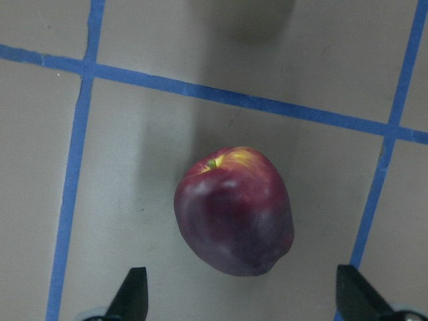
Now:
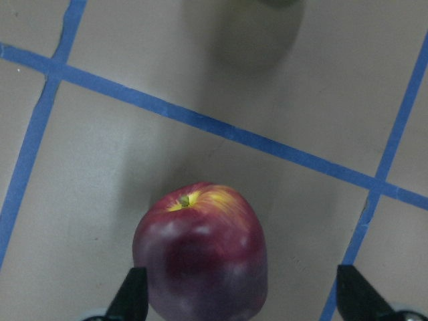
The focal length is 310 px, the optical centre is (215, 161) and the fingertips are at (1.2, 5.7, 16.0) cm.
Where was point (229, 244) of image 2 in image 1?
[254, 193]
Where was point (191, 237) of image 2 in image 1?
[221, 191]
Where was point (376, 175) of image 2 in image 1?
[389, 121]
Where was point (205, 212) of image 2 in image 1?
[230, 169]
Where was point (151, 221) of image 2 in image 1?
[186, 183]
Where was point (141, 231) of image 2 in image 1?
[179, 192]
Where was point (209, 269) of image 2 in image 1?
[240, 215]
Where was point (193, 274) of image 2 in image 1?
[227, 221]
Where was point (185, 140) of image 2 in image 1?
[206, 113]
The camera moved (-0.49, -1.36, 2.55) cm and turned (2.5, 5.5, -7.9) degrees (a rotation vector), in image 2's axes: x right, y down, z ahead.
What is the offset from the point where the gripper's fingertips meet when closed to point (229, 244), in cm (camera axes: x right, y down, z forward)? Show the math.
Same point in image 1: (254, 193)
Lens distortion: small
With the camera's turn undone = (254, 193) rotated by (-2.5, -5.5, 7.9) degrees = (219, 209)
Shift in y = 209 - 244 = -35 px
Pixels from centre = 209 - 161 = 48 px
Depth = (focal length * move down - pixels from centre * move ahead) / shift = (310 * (-1.36) - 48 * 2.55) / (-35) = (-421.6 - 122.4) / (-35) = -544 / (-35) = 15.5 cm
Right of the camera = (x - centre x) * depth / focal length = (229 - 215) * 15.5 / 310 = 0.7 cm
Down from the camera = (y - centre y) * depth / focal length = (244 - 161) * 15.5 / 310 = 4.2 cm
Offset = (right, down, depth) - fingertips = (0.7, 4.2, 15.5) - (1.2, 5.7, 16.0) = (-0.5, -1.5, -0.5) cm
If I closed now, would that point be between the fingertips? maybe
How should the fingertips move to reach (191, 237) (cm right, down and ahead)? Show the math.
Same point in image 1: (221, 191)
Lens distortion: small
With the camera's turn undone = (221, 191) rotated by (-2.5, -5.5, 7.9) degrees = (186, 203)
Shift in y = 203 - 237 = -34 px
Pixels from centre = 203 - 161 = 42 px
Depth = (focal length * move down - pixels from centre * move ahead) / shift = (310 * (-1.36) - 42 * 2.55) / (-34) = (-421.6 - 107.1) / (-34) = -528.7 / (-34) = 15.6 cm
Right of the camera = (x - centre x) * depth / focal length = (191 - 215) * 15.6 / 310 = -1.2 cm
Down from the camera = (y - centre y) * depth / focal length = (237 - 161) * 15.6 / 310 = 3.8 cm
Offset = (right, down, depth) - fingertips = (-1.2, 3.8, 15.6) - (1.2, 5.7, 16.0) = (-2.4, -1.9, -0.4) cm
If I closed now, would that point be between the fingertips? no
